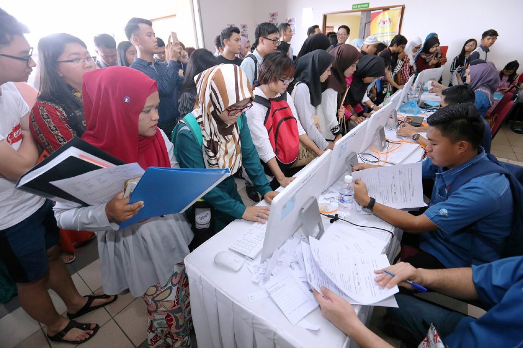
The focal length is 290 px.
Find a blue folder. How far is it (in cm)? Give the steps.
Location: (171, 191)
Opposite edges: (120, 223), (228, 169)
Span in the image = √((228 − 120)² + (223 − 169)²) = 121 px
True span ≈ 35.0 cm
Depth = focal length × true span ÷ span in the image = 290 × 35.0 ÷ 121 = 83.9 cm
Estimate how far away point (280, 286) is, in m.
0.844
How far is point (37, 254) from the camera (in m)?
1.090
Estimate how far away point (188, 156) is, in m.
1.063
